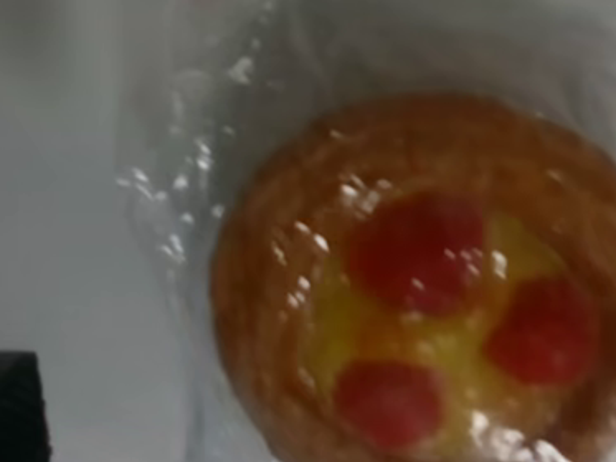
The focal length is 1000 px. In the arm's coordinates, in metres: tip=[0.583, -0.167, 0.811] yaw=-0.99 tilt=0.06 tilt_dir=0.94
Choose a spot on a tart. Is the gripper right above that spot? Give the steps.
Tart: pixel (446, 304)
Spot straight below the gripper: (395, 319)
Offset right in the picture: about 0.007 m
Offset up in the picture: about 0.002 m
Picture right, in the arm's axes = (cos(yaw), sin(yaw)) = (cos(-0.99), sin(-0.99)) = (0.549, -0.836)
Picture up, in the arm's axes = (-sin(yaw), cos(yaw)) = (0.836, 0.549)
Move = offset right * picture right + offset up * picture up = 0.007 * (0.549, -0.836) + 0.002 * (0.836, 0.549) = (0.006, -0.005) m
Target = tip + move = (0.583, -0.167) + (0.006, -0.005) = (0.589, -0.172) m
Distance to move = sqrt(0.006^2 + (-0.005)^2) = 0.008 m
Lined up (within 0.02 m)? 0.008 < 0.02, so yes
